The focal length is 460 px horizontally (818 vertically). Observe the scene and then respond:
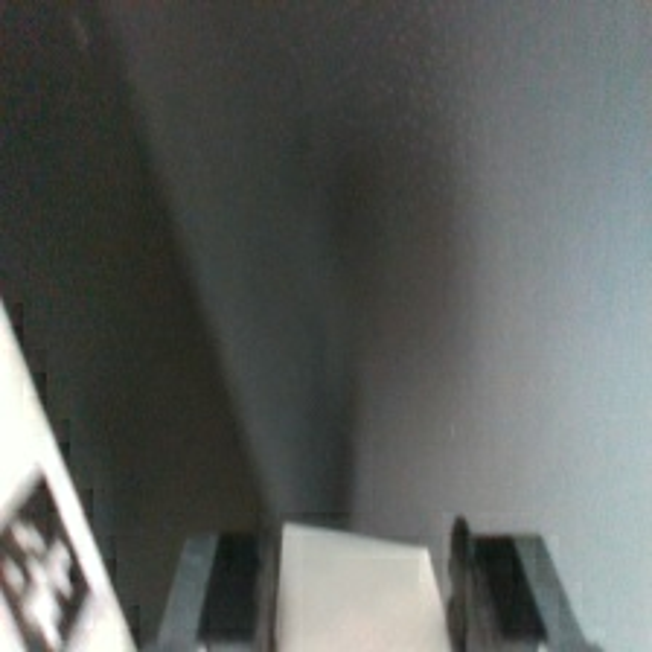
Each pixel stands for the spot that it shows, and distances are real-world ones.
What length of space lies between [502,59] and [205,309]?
0.236 ft

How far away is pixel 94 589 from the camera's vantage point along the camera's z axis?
0.106 metres

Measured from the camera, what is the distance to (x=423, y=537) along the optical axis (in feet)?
0.372

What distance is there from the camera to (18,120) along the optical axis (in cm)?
9.8

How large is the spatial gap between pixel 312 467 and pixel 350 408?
0.48 inches

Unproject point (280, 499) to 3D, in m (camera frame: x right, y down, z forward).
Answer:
(-0.012, 0.024, 0.111)

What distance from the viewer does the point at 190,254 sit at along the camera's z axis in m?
0.102

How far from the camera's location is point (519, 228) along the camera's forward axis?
103mm

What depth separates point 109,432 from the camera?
0.108 metres

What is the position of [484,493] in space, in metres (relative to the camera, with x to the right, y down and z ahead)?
(0.038, 0.024, 0.112)

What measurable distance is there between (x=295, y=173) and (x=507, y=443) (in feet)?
0.203

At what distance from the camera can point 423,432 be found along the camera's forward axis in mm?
110

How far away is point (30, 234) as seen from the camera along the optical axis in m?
0.101

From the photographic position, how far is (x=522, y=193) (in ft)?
0.336

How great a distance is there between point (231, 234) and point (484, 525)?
7.2 cm

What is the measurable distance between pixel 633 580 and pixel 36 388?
147 mm

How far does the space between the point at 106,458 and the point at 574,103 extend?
0.378ft

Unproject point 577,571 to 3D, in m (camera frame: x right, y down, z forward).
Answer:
(0.062, 0.035, 0.116)
